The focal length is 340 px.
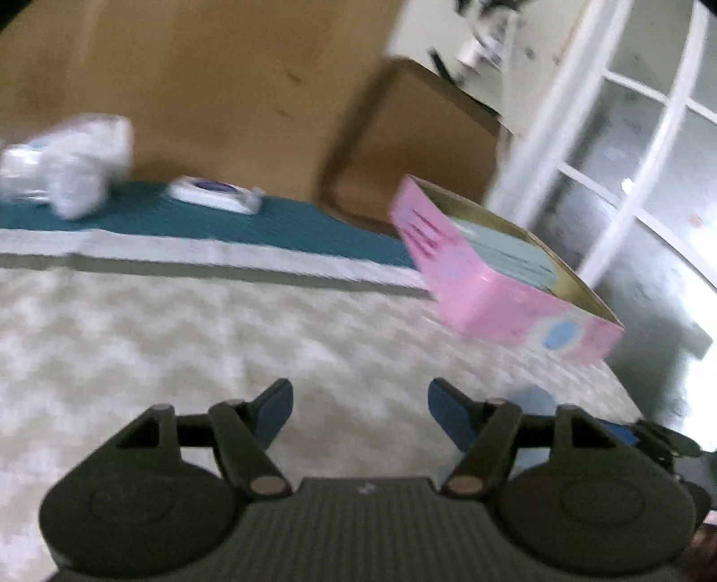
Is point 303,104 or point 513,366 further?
point 303,104

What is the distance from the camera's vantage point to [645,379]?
42.0 centimetres

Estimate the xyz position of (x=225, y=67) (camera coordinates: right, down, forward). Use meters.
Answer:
(-0.180, -0.304, 0.319)

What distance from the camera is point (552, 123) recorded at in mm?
563

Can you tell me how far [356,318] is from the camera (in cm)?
25.8

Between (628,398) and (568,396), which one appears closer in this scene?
(568,396)

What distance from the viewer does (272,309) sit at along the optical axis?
228 mm

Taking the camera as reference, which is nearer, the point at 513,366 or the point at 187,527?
the point at 187,527

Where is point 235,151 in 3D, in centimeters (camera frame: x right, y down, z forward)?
(-18.2, -21.5, 40.4)

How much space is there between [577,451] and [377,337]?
191 mm

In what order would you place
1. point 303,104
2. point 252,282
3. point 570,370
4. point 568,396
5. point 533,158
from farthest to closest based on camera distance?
point 533,158
point 303,104
point 570,370
point 568,396
point 252,282

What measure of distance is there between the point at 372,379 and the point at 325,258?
0.15m

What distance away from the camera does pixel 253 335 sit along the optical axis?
0.20 metres

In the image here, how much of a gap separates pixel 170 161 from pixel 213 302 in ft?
0.98

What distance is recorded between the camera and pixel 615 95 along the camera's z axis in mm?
448

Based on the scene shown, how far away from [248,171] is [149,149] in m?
0.15

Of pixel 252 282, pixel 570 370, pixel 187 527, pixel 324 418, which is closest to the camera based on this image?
pixel 187 527

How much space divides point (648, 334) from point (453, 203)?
1.394ft

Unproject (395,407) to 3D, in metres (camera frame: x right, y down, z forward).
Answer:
(0.018, 0.063, 0.199)

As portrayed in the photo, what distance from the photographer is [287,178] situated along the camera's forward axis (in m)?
0.47

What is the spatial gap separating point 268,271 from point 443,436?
18.2cm

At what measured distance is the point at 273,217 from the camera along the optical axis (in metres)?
0.36

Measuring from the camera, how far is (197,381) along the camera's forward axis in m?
0.15
